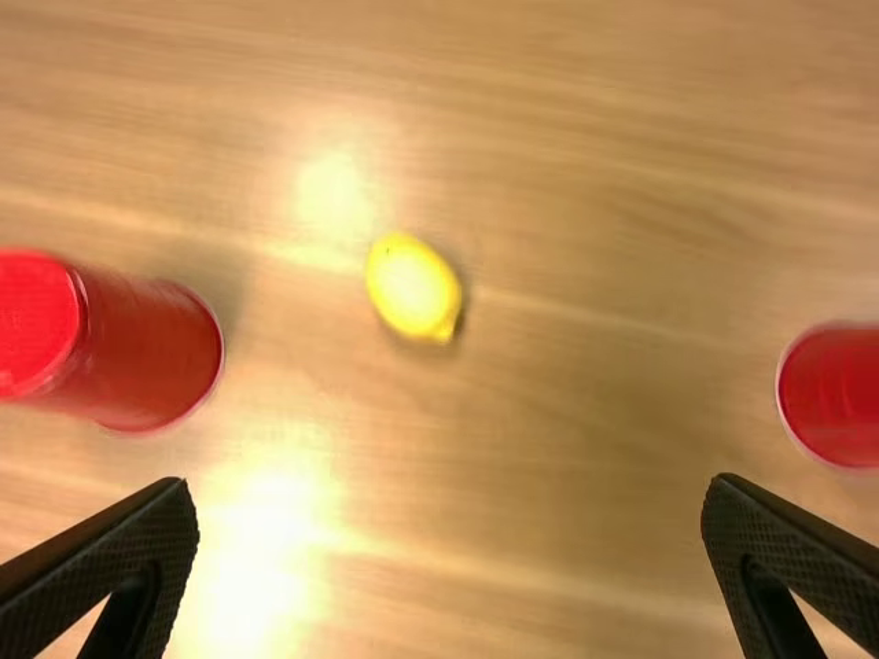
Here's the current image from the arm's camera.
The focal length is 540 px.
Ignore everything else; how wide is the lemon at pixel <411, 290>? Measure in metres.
A grasp on the lemon at pixel <411, 290> requires a jaw opening of about 0.065m.
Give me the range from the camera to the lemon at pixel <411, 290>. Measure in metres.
From the viewpoint of this photo, the lemon at pixel <411, 290> is 0.296m away.
